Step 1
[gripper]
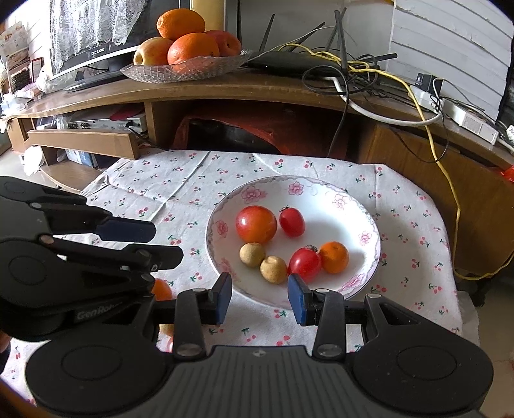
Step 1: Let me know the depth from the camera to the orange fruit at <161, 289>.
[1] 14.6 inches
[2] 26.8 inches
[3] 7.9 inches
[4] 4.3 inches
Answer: [3]
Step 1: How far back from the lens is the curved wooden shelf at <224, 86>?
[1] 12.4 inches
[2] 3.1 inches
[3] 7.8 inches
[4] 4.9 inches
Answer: [1]
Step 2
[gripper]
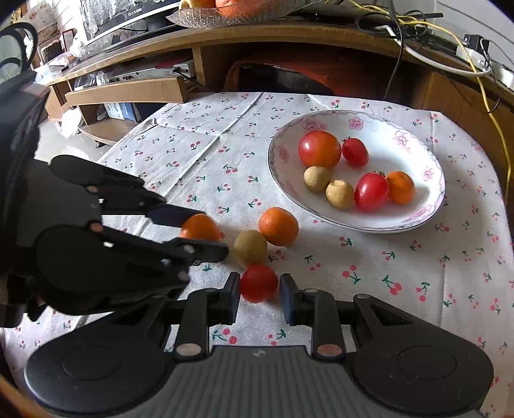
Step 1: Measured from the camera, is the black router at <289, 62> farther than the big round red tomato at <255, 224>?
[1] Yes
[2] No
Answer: [1]
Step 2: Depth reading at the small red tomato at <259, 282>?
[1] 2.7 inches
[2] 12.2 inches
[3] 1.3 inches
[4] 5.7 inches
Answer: [4]
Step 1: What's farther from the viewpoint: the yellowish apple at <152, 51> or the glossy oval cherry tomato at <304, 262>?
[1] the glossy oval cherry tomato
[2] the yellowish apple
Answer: [2]
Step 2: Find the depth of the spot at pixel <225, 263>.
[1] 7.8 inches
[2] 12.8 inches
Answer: [1]
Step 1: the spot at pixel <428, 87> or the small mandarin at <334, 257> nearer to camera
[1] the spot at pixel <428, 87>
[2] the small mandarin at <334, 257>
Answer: [2]
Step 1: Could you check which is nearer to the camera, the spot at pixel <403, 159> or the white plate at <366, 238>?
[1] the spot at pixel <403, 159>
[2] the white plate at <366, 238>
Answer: [2]
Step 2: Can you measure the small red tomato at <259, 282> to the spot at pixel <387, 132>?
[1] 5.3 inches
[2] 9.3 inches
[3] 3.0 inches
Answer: [2]
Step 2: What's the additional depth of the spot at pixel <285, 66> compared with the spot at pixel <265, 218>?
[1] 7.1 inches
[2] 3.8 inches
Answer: [1]
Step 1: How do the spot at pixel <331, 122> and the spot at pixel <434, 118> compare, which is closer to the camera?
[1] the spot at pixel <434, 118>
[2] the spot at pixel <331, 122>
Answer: [1]
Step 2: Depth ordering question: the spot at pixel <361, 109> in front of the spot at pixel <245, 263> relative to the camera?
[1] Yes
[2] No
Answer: [2]
